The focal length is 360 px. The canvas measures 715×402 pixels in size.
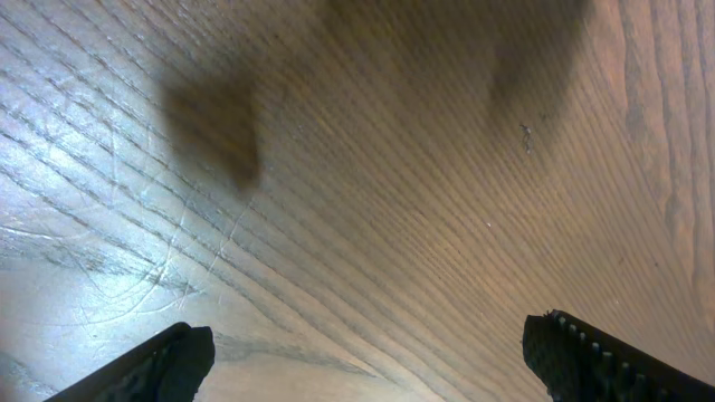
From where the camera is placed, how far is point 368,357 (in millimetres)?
185

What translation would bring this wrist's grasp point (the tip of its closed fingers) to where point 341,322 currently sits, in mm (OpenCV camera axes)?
(-8, 22, 74)

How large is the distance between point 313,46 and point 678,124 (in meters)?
0.199

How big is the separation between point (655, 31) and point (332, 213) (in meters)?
0.164

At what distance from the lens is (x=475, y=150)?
6.04 inches

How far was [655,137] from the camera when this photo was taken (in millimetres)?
189

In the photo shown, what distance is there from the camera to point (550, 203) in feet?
0.600

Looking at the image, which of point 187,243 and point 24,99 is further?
point 187,243

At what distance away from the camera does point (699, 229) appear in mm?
242

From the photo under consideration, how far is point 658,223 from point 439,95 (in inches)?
7.29

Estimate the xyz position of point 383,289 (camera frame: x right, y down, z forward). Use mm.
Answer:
(11, 40, 169)

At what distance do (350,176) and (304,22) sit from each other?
5.5cm

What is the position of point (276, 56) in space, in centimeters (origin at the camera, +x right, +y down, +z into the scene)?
(-2.6, -4.6, 11.3)

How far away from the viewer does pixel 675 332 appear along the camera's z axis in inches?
11.75

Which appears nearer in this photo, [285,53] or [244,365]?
[285,53]

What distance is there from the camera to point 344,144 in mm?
133

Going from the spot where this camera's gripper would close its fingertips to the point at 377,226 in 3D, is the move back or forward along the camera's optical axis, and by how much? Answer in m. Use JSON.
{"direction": "forward", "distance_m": 0.058}

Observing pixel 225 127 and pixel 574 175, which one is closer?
pixel 225 127

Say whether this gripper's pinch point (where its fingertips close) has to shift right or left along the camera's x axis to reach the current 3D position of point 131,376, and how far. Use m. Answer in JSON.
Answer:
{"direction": "left", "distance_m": 0.043}

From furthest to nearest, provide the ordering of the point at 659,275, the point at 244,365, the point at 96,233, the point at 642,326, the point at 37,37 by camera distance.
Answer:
1. the point at 642,326
2. the point at 659,275
3. the point at 244,365
4. the point at 96,233
5. the point at 37,37

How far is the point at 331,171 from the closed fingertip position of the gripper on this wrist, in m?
0.062

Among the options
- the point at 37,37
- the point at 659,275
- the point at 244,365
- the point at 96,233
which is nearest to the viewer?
the point at 37,37

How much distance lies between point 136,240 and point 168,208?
0.016 m

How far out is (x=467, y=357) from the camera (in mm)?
215

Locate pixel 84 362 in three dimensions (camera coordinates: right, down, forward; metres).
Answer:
(-0.104, 0.060, 0.135)

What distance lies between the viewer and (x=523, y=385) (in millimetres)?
251

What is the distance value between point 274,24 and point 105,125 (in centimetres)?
5.8
